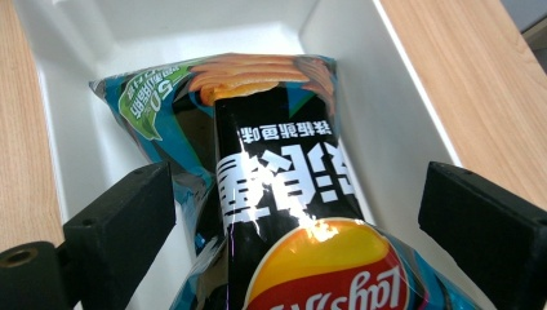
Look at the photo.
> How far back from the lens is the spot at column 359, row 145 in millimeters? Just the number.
220
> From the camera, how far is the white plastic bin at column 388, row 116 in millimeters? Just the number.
186
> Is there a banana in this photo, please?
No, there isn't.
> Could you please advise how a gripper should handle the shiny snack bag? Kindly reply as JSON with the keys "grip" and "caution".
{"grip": "Close gently on the sides of the bag and lift it slowly", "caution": "Avoid squeezing hard, as the bag could burst and its contents could be crushed"}
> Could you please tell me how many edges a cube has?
A cube has 12 edges.
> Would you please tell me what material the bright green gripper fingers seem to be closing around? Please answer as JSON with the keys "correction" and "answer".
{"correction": "The gripper fingers are black, not bright green", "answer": "They are positioned on either side of a shiny, flexible packet"}
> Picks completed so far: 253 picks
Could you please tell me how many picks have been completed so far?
So far, 253 picks have been completed.
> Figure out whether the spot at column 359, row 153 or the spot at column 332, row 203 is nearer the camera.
spot at column 332, row 203
